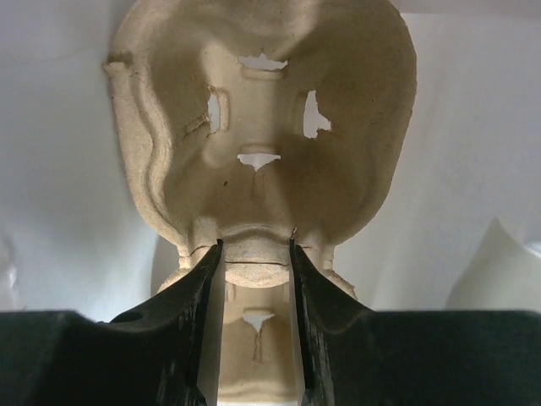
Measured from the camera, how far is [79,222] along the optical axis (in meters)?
0.311

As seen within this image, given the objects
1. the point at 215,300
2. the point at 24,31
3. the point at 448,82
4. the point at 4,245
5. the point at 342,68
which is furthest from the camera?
the point at 4,245

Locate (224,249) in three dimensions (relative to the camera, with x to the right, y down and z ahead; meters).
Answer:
(-0.020, 0.019, 0.139)

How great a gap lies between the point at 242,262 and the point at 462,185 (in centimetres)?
25.8

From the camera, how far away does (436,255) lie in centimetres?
34.9

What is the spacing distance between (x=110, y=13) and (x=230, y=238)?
17.3 cm

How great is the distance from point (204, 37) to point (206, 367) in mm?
115

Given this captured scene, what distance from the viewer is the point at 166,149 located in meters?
0.133

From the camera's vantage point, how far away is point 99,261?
13.17 inches

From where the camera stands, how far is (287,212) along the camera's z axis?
16.2cm

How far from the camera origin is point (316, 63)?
0.141 m

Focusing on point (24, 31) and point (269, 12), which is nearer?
point (269, 12)

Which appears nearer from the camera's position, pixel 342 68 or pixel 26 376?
pixel 26 376

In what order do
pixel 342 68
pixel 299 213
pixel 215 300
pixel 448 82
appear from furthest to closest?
pixel 448 82 > pixel 299 213 > pixel 342 68 > pixel 215 300

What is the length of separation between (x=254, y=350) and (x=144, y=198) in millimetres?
93

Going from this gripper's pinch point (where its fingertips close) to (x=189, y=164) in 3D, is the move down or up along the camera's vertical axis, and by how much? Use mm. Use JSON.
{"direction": "up", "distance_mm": 38}

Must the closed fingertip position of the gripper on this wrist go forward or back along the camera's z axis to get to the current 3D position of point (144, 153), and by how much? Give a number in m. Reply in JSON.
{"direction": "back", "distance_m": 0.019}

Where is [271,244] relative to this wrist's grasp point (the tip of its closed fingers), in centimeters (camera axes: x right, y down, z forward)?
(0.6, -0.1, 0.9)

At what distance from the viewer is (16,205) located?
0.948 feet

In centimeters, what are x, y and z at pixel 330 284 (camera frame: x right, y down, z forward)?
(1.6, 2.3, 9.4)

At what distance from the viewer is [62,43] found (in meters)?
0.218

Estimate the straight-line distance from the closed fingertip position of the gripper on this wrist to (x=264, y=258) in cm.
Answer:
1.0

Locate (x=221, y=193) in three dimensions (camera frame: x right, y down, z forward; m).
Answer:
(-0.025, -0.006, 0.164)

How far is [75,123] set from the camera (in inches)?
9.98

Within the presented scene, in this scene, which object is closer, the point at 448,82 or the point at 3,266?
the point at 448,82

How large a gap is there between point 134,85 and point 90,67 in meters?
0.150

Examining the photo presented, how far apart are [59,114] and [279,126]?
184 mm
